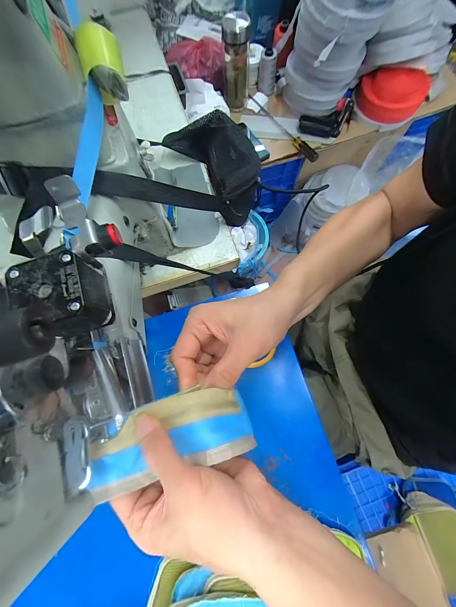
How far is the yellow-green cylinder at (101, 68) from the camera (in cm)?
25.2
